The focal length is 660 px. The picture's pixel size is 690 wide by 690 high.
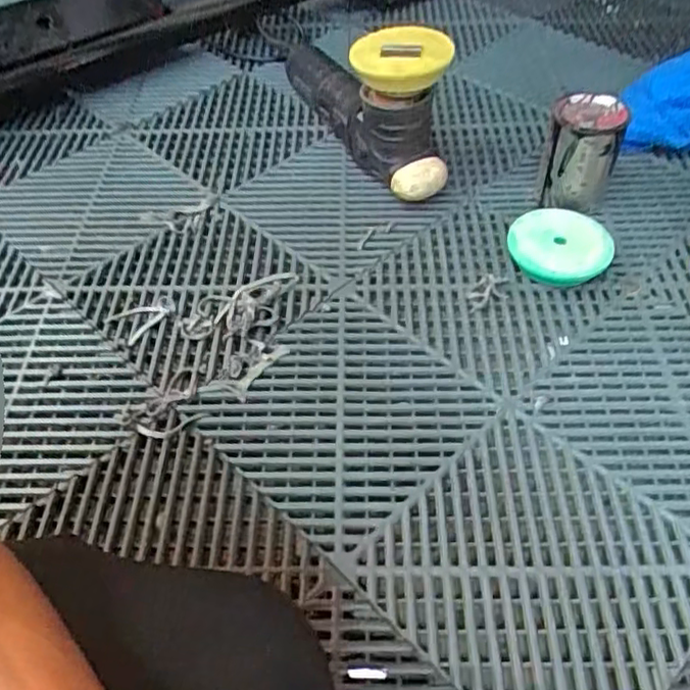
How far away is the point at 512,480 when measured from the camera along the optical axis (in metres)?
0.512

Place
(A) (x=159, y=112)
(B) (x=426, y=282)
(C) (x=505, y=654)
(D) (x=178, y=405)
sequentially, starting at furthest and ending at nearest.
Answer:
(A) (x=159, y=112) > (B) (x=426, y=282) > (D) (x=178, y=405) > (C) (x=505, y=654)

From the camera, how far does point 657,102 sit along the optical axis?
79.7 cm

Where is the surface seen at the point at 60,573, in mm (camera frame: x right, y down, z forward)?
(-148, 119, 343)

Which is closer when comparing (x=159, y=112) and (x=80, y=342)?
(x=80, y=342)

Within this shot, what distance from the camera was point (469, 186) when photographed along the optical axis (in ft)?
2.448

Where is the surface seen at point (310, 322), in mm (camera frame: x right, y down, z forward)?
(-32, -21, 612)

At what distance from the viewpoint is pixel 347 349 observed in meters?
0.587

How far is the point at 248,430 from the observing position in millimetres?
540

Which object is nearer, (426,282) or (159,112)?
(426,282)

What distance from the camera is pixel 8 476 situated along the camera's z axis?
514mm

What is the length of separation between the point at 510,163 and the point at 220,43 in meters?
0.495

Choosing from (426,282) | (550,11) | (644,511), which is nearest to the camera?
(644,511)

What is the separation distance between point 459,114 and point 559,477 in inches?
18.50

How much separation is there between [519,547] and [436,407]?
13.0cm

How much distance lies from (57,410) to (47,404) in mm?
13

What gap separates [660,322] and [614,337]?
0.048 m

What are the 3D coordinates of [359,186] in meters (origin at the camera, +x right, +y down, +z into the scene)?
(0.016, -0.169, 0.702)

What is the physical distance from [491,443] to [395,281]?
202 mm

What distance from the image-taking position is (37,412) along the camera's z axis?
555mm

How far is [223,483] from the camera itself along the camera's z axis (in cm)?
51.4

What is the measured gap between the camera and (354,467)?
51.5 centimetres
